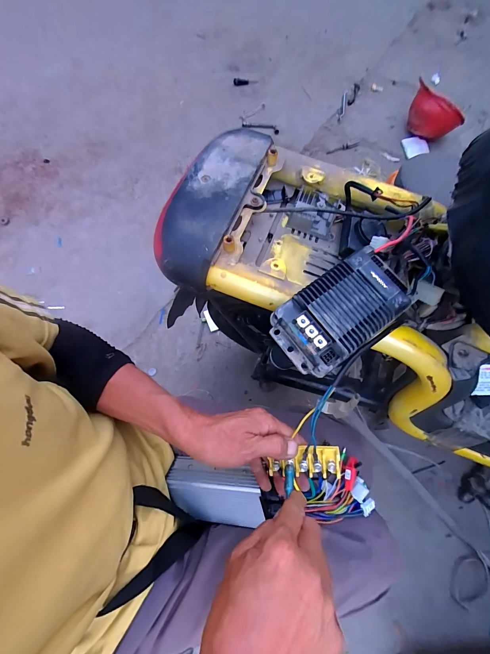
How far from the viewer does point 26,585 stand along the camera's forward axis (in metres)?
0.20

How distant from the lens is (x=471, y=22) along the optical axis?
162.9 cm

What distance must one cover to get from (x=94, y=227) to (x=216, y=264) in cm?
86.7

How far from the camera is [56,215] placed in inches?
41.76

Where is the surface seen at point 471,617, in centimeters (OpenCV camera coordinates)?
(51.6, 66.1, 65.7)

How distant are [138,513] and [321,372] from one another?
0.972ft

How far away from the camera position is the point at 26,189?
3.526 ft

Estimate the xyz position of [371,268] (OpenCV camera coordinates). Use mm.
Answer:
(145, -67, 329)

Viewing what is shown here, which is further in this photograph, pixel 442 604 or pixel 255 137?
pixel 442 604

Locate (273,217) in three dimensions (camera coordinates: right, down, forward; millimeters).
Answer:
(44, -168, 441)

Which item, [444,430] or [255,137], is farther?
[444,430]

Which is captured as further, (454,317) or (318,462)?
(454,317)

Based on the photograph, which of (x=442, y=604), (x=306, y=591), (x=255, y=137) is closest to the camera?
(x=306, y=591)

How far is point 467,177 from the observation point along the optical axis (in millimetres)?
291

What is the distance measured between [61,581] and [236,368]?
695mm

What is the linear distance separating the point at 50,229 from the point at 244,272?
0.97 metres

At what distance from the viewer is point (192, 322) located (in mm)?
959

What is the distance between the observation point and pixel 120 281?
976 millimetres

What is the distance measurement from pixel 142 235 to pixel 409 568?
4.129 feet

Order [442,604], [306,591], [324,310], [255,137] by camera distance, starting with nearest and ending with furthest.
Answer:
1. [306,591]
2. [324,310]
3. [255,137]
4. [442,604]

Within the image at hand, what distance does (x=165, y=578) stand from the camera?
0.38 meters

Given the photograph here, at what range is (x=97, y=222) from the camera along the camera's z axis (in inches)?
40.23

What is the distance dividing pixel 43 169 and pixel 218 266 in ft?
3.75
